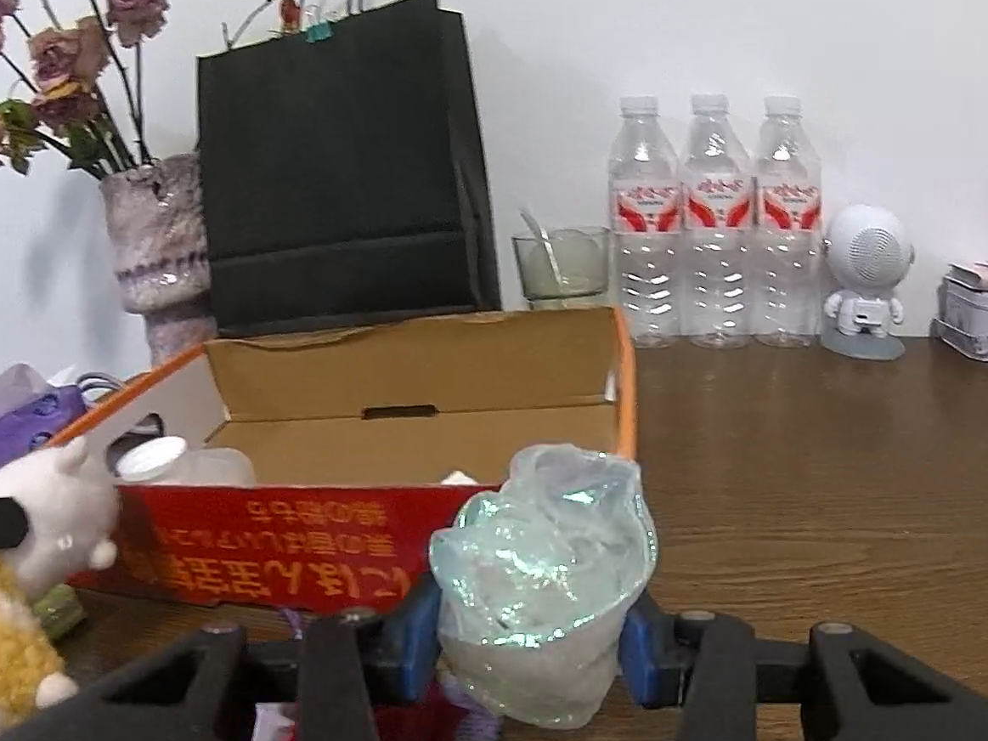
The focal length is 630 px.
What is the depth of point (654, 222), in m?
0.504
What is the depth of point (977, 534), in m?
0.260
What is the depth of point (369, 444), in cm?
42.1
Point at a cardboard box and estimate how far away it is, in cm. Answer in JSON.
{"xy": [353, 421], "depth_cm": 46.0}
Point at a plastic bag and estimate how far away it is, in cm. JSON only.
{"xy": [542, 567], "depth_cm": 12.1}
